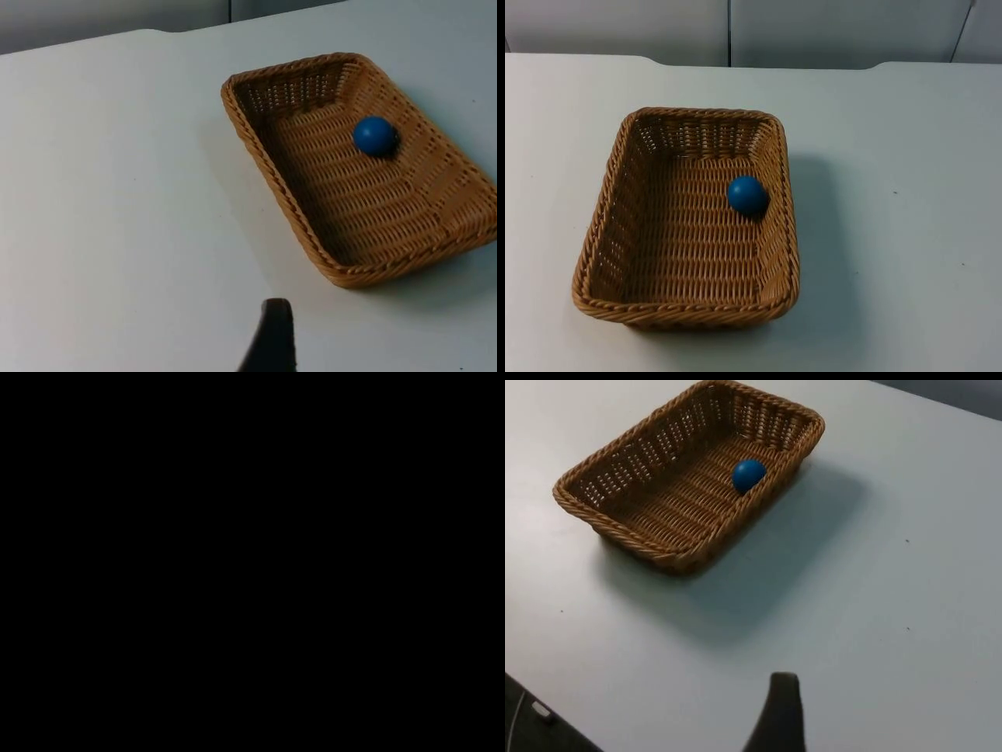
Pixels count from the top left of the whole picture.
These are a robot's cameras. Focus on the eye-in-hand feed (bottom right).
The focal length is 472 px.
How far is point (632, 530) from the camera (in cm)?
54.8
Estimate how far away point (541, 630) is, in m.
0.47
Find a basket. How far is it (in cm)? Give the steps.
Position in the image: (692, 473)
Edges: (647, 417), (749, 521)
Apparent size = sqrt((749 - 647)**2 + (521 - 417)**2) = 146 px
Actual size ~ 18.6 cm
Depth = focal length * actual size / apparent size = 472 * 18.6 / 146 = 60.1 cm
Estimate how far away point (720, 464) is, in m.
0.62
